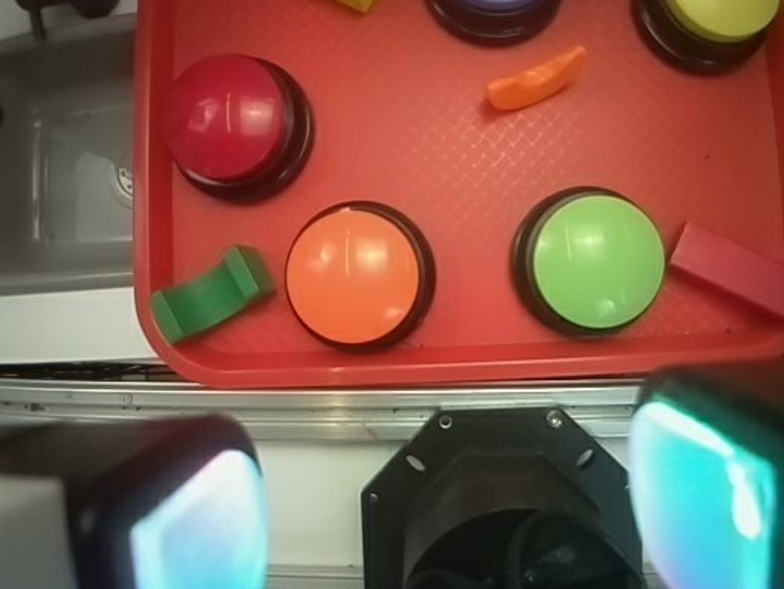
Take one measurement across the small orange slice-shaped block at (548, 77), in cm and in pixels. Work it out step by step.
Real span: about 6.0 cm
Endpoints: (489, 103), (583, 63)
Apparent span = sqrt((583 - 489)^2 + (103 - 63)^2) = 102 px
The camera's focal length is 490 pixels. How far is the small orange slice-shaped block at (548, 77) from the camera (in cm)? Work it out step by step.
Depth = focal length * real span / apparent span = 490 * 6.0 / 102 = 28.8 cm
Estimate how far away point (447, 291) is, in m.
0.291
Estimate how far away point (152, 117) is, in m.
0.288
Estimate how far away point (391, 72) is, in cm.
29.7
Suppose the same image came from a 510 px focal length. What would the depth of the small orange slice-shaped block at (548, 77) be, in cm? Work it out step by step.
Depth = focal length * real span / apparent span = 510 * 6.0 / 102 = 30.0 cm
